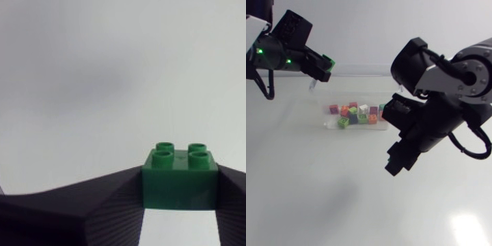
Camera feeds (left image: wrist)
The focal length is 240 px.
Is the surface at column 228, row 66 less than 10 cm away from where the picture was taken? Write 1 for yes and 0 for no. 0
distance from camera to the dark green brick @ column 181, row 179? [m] Around 0.091 m.
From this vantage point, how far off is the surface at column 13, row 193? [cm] I'd say 29.8 cm.
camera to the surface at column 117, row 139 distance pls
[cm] Roughly 26.8 cm from the viewpoint.
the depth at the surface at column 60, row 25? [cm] The depth is 30.7 cm.
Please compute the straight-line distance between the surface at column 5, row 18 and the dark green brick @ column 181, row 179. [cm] My estimate is 39.0 cm.
